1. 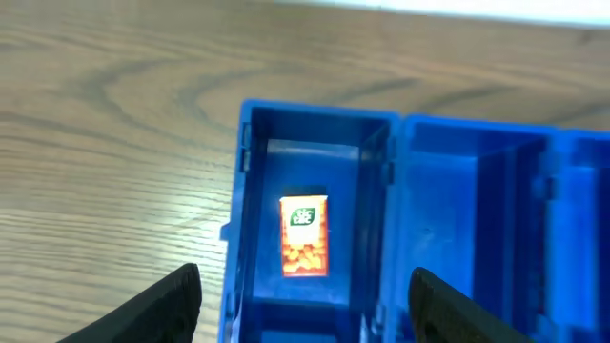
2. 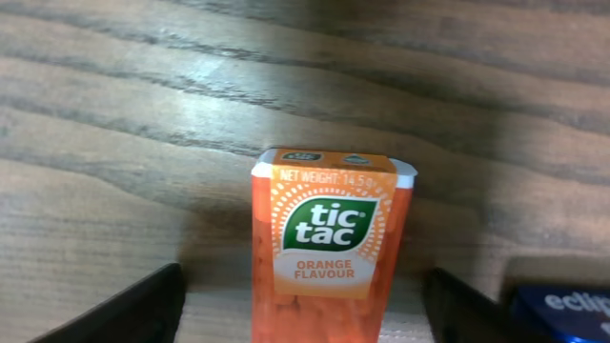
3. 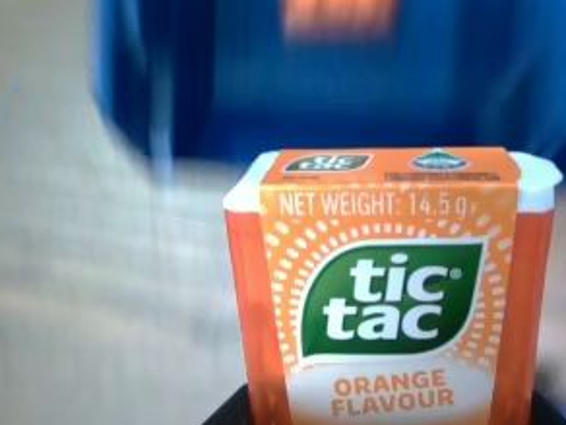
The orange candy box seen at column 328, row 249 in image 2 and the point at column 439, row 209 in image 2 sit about 1.4 in from each other.
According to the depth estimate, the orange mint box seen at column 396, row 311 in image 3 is 2.8 in from the camera.
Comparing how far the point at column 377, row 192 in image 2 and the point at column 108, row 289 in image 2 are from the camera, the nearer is the point at column 377, row 192 in image 2.
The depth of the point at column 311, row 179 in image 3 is 2.9 in.
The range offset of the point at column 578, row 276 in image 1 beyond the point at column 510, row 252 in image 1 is 1.5 in.
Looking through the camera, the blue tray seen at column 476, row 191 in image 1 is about 10.0 in away.
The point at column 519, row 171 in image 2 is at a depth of 3.3 in.
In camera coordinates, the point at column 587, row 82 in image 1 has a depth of 10.9 in.
